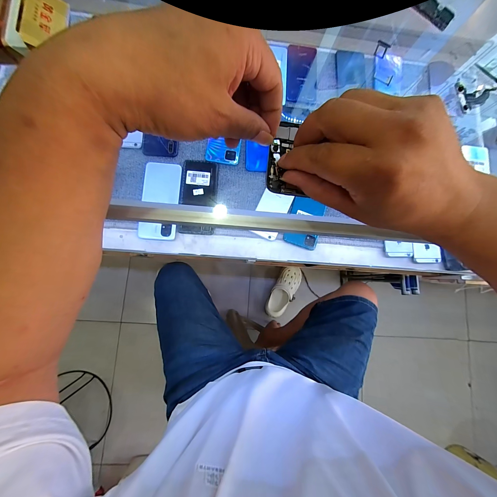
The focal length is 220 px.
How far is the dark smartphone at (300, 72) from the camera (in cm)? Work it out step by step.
Opposite edges: (297, 45), (294, 102)
Actual span parallel to the image plane: about 14.3 cm
Span in the image = sqrt((297 - 294)^2 + (102 - 45)^2) = 57 px
Distance = focal length * actual span / span in the image = 220 * 14.3 / 57 = 55.2 cm
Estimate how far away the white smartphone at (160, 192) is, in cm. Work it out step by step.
Opposite edges: (164, 162), (155, 240)
Actual span parallel to the image plane: about 16.5 cm
Span in the image = sqrt((164 - 155)^2 + (240 - 162)^2) = 79 px
Distance = focal length * actual span / span in the image = 220 * 16.5 / 79 = 45.9 cm
